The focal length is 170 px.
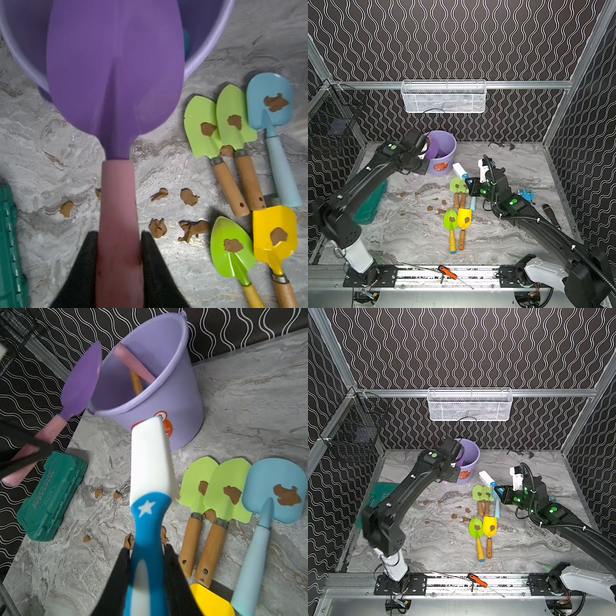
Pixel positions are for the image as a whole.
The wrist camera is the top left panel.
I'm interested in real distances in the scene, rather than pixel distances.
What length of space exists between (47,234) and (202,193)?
0.291m

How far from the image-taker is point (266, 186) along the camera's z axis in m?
0.337

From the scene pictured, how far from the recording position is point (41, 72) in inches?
5.11

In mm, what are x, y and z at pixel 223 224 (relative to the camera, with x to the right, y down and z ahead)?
(110, 108, 314)

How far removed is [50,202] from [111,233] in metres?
0.290

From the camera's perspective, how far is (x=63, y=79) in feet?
0.281

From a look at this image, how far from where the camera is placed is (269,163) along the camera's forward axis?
33.7 cm

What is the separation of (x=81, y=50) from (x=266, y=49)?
363 mm

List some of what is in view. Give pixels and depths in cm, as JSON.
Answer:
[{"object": "purple hand trowel", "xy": [114, 66], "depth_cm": 8.6}]

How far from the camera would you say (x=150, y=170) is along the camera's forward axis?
31.6cm

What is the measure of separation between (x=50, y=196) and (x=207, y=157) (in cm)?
29.5

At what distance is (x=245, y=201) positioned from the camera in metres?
0.326

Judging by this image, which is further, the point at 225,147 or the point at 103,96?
the point at 225,147

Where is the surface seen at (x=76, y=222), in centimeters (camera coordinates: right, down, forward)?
(-14.5, 11.8, 30.3)

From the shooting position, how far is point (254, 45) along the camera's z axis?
0.334m

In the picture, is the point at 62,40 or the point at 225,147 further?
the point at 225,147

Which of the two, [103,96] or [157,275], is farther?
[103,96]

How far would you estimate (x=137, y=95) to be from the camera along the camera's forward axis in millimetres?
91
